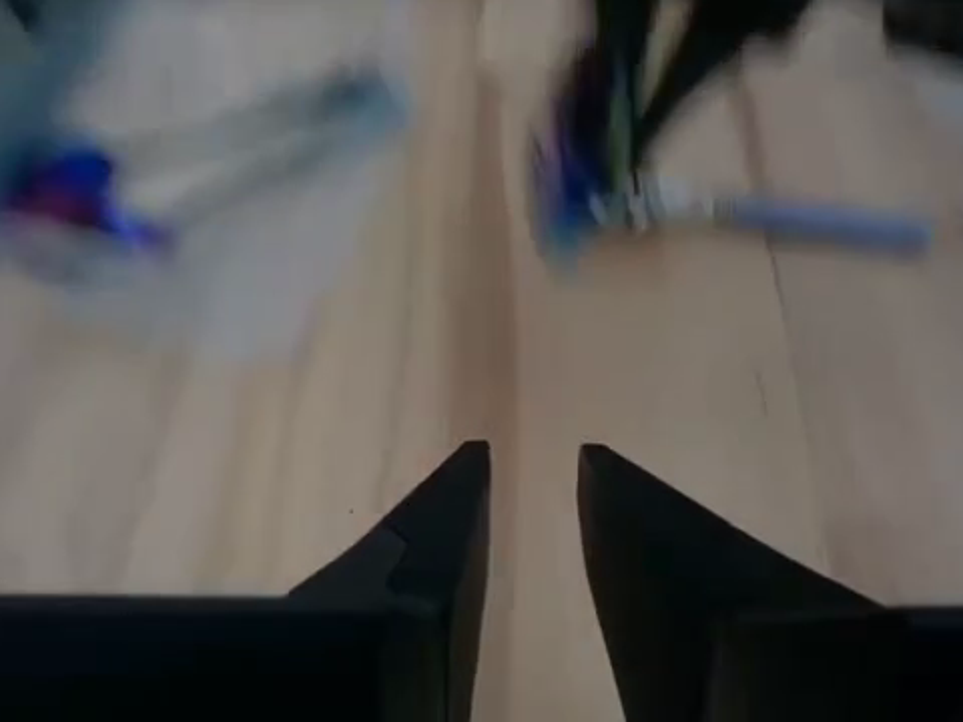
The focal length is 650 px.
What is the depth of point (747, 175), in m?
0.318
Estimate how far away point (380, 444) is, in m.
0.257
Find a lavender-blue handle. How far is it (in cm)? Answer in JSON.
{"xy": [875, 231], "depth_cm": 29.3}
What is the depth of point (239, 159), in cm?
34.5
